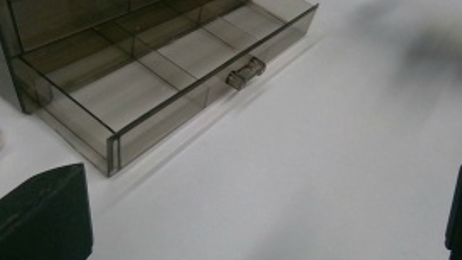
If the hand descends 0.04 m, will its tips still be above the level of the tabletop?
yes
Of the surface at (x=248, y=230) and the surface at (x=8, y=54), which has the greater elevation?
the surface at (x=8, y=54)
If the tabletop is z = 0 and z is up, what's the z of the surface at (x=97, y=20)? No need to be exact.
around 0.04 m
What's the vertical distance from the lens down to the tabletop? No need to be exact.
around 0.17 m
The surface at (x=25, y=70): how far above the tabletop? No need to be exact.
around 0.03 m
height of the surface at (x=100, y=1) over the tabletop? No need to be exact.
around 0.05 m
